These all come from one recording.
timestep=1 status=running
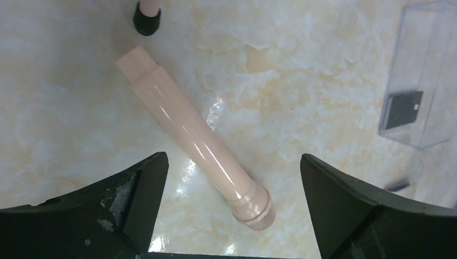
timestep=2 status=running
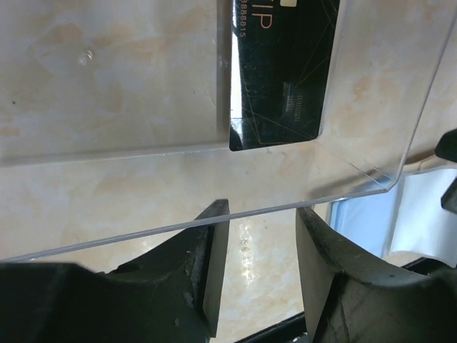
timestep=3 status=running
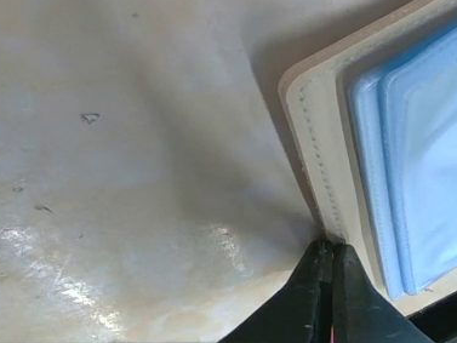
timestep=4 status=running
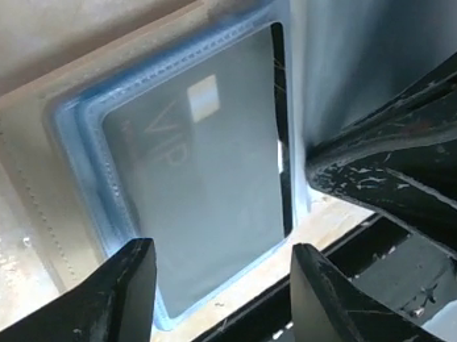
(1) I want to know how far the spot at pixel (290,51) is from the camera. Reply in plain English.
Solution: The distance between the camera and the spot at pixel (290,51) comes out to 6 inches.
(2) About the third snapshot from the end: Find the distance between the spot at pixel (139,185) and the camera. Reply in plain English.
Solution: The distance from the camera to the spot at pixel (139,185) is 7 inches.
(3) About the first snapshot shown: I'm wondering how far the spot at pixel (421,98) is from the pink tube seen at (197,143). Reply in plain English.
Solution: The distance of the pink tube seen at (197,143) from the spot at pixel (421,98) is about 17 inches.
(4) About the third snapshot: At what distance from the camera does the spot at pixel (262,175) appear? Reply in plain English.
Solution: From the lens, the spot at pixel (262,175) is about 5 inches away.
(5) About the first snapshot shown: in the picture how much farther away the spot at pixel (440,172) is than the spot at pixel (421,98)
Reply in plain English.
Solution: The distance from the camera to the spot at pixel (440,172) exceeds that to the spot at pixel (421,98) by 5 inches.
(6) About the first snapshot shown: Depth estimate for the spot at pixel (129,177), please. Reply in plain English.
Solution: The estimated depth of the spot at pixel (129,177) from the camera is 4 inches.
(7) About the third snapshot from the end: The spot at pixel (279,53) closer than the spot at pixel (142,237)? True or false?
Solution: True
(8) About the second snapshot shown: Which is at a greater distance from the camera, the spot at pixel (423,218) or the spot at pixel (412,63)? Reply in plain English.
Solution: Between the spot at pixel (423,218) and the spot at pixel (412,63), the object deeper in the scene is the spot at pixel (423,218).
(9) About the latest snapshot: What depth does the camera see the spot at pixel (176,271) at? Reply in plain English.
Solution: Measured from the camera, the spot at pixel (176,271) is 7 inches away.
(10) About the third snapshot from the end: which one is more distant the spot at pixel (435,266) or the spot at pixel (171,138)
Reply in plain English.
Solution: Between the spot at pixel (435,266) and the spot at pixel (171,138), the one lying at greater depth is the spot at pixel (435,266).
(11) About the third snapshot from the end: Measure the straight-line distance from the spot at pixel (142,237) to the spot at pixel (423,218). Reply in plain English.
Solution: In the real scene, the spot at pixel (142,237) and the spot at pixel (423,218) are separated by 9 inches, point to point.
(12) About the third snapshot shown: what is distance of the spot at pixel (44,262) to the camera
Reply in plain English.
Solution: From the lens, the spot at pixel (44,262) is about 5 inches away.
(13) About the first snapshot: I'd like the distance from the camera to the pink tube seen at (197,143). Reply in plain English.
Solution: From the lens, the pink tube seen at (197,143) is about 8 inches away.
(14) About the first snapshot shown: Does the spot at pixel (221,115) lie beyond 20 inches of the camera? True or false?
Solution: False
